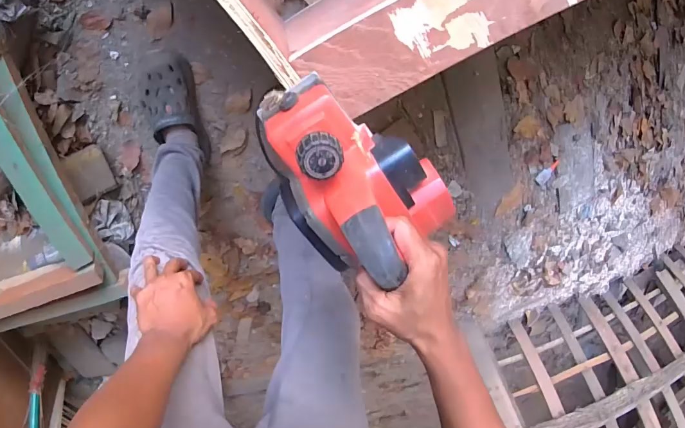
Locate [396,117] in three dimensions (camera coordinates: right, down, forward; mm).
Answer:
(130, -221, 896)

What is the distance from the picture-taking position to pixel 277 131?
374 mm

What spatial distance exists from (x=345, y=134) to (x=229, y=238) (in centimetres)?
74.6

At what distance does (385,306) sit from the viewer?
13.70 inches

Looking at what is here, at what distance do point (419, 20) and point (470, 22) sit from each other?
6.1 centimetres

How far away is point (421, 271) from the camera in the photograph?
1.114 ft

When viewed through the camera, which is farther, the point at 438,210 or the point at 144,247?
the point at 144,247

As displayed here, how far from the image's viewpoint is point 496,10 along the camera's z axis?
374 mm

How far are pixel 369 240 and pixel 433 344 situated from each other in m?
0.121

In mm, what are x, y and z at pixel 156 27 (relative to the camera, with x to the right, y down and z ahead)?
(-359, -397, 684)

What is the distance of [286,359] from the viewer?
582 millimetres

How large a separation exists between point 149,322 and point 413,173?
358mm

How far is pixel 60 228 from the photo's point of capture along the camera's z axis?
611 millimetres

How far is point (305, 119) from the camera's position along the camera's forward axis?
362 millimetres

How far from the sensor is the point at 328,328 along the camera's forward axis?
57.5 cm

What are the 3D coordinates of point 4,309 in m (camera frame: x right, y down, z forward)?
(-0.758, 0.215, 0.634)

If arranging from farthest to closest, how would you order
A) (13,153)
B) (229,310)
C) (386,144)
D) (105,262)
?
(229,310), (105,262), (13,153), (386,144)

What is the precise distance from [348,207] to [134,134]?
0.686 m

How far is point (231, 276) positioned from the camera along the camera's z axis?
3.701 ft

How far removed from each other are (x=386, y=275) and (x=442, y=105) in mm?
658

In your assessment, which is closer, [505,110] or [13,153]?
[13,153]

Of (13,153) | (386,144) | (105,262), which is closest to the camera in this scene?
(386,144)
